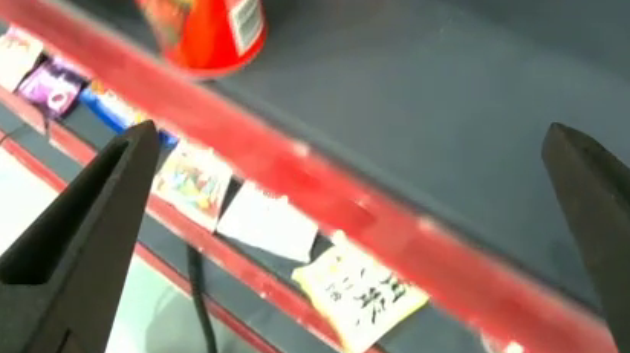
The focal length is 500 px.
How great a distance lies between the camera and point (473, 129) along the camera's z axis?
268 mm

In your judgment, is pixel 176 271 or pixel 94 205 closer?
pixel 94 205

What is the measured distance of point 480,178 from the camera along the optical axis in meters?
0.253

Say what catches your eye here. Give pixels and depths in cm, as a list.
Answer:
- red shelf lip [280, 156]: 28.0 cm

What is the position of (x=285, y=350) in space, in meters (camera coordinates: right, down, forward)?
(-0.058, 0.338, 0.985)

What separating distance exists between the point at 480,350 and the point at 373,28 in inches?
17.56

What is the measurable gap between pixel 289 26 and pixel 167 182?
464 millimetres

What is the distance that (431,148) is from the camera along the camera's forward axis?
0.263 meters

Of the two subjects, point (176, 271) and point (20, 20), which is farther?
point (176, 271)

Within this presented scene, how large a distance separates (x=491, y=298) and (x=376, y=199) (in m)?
0.072

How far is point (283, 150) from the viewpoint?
0.276 metres

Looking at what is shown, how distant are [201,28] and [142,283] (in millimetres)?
1010

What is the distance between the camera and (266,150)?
0.284 metres

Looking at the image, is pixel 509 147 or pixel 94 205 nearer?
pixel 94 205

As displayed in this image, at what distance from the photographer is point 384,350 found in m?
0.607

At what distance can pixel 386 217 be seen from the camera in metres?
0.258

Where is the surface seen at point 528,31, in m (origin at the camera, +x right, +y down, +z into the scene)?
(0.129, -0.088, 0.303)

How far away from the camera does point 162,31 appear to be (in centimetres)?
26.6
